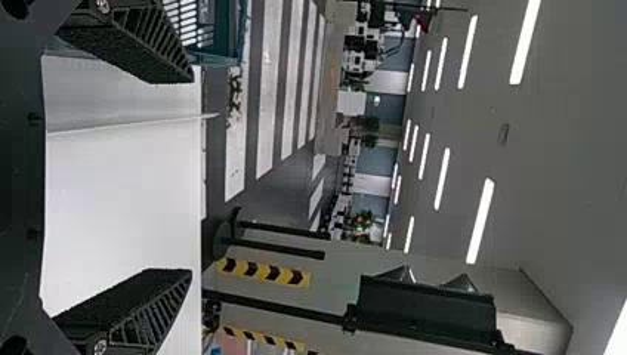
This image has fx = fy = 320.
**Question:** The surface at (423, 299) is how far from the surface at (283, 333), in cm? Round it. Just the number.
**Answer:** 144

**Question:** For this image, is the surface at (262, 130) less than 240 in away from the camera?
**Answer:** yes

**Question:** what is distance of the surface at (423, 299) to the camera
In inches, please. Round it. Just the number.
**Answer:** 68

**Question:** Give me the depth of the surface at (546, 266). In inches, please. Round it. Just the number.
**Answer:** 104

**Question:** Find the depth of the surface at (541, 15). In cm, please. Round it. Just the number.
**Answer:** 330

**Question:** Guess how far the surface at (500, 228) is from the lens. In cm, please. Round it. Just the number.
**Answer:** 356

